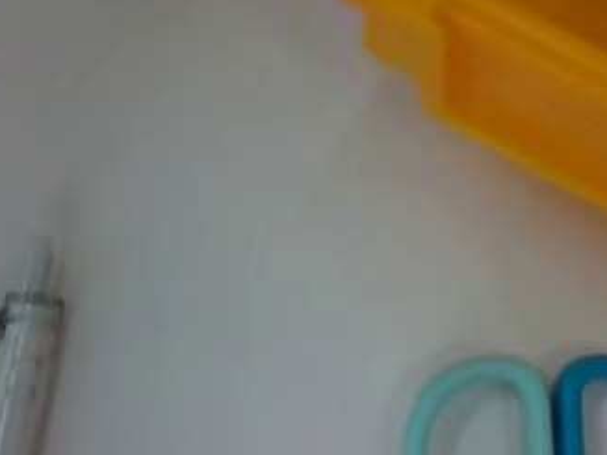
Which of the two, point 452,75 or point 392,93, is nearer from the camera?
point 452,75

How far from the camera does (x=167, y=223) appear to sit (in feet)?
0.70

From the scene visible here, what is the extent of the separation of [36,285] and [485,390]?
3.38 inches

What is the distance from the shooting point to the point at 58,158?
0.713 ft

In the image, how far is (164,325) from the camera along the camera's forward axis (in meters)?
0.21

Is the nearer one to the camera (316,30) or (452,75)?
(452,75)

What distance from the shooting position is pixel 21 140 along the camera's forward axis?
218 mm

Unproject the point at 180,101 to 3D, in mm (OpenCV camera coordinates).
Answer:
(-24, -25, 220)

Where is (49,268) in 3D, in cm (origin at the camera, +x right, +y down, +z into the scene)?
(-4.8, 0.8, 21.2)

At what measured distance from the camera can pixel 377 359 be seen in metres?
0.21

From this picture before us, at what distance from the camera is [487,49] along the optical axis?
0.17 meters

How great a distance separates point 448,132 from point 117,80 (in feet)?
0.21

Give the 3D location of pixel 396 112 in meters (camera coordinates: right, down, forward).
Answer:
(0.018, -0.022, 0.218)

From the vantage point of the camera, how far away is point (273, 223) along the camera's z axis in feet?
0.70

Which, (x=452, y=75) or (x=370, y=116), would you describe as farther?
(x=370, y=116)

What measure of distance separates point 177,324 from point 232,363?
0.51 inches

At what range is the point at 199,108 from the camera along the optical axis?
0.22m

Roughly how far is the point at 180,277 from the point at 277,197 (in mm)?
24

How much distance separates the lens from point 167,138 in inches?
8.58
